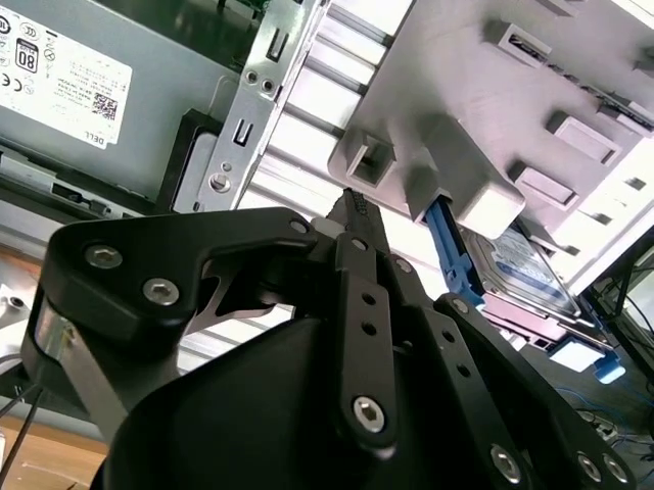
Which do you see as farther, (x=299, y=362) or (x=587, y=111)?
(x=587, y=111)

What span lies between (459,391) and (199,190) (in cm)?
14.6

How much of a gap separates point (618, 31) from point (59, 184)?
36.6 cm

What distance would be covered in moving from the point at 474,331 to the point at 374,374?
0.048m

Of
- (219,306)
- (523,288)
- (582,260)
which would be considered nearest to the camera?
(219,306)

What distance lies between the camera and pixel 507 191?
8.11 inches

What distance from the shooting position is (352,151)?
1.050ft

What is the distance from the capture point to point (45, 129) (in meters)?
0.184

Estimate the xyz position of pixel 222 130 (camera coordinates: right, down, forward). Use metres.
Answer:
(-0.043, -0.047, 0.169)

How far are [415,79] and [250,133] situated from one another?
0.621 feet

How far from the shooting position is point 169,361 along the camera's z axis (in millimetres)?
75

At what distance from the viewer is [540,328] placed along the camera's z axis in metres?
0.241

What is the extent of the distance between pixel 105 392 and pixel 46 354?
2.4 cm

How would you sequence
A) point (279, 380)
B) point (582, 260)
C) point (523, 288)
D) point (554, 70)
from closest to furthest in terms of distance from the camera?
1. point (279, 380)
2. point (523, 288)
3. point (554, 70)
4. point (582, 260)

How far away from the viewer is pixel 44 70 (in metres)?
0.171

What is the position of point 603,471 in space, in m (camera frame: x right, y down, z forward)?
(0.053, 0.043, 0.076)

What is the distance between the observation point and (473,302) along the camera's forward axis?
223mm

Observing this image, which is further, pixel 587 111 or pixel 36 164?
pixel 587 111

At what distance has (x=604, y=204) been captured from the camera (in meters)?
0.363

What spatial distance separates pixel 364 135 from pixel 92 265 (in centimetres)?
27.1

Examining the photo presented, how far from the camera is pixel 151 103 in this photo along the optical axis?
0.176 m

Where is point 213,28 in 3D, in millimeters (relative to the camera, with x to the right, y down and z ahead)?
(-79, -151, 283)

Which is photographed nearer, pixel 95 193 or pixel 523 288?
pixel 95 193
